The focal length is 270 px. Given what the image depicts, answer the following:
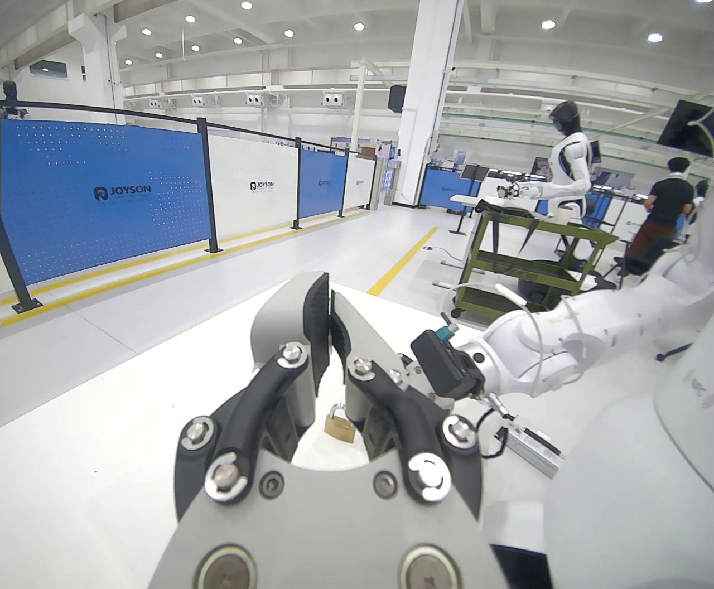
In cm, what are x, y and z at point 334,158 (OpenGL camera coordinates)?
(-5.7, 214.3, -406.8)

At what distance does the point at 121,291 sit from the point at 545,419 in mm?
2571

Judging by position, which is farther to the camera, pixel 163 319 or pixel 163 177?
pixel 163 177

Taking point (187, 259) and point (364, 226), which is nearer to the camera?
point (187, 259)

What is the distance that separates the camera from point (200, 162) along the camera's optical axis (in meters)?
2.249

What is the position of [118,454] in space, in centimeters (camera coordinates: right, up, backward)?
(-28.1, -20.1, -32.1)

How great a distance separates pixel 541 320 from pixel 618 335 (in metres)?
0.086

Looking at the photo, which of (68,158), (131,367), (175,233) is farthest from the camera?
(175,233)

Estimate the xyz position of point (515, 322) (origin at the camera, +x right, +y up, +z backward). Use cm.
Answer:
(23.8, -3.3, -35.1)

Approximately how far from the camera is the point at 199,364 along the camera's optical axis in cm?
48.2

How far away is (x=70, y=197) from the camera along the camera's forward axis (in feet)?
5.018

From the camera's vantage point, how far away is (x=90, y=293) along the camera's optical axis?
1.654 metres

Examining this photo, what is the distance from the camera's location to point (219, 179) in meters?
2.475

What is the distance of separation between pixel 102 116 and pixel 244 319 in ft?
6.514

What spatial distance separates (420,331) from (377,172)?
17.317 ft

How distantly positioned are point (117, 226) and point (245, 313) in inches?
73.72

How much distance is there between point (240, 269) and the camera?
2.299m

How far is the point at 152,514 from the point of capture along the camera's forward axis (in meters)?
0.272

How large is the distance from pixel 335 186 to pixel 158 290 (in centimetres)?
334.0

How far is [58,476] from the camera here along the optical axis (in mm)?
283

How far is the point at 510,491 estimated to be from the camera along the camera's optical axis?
35.67 inches

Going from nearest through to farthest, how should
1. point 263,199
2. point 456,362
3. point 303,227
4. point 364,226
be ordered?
point 456,362 < point 263,199 < point 303,227 < point 364,226

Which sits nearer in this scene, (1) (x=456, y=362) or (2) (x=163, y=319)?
(1) (x=456, y=362)
